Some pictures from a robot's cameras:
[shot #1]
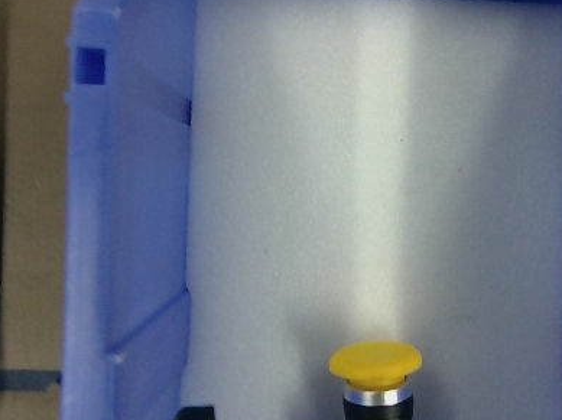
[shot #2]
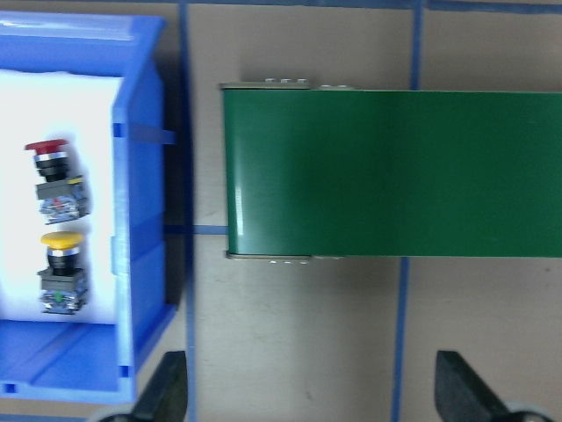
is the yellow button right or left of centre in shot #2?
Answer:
Left
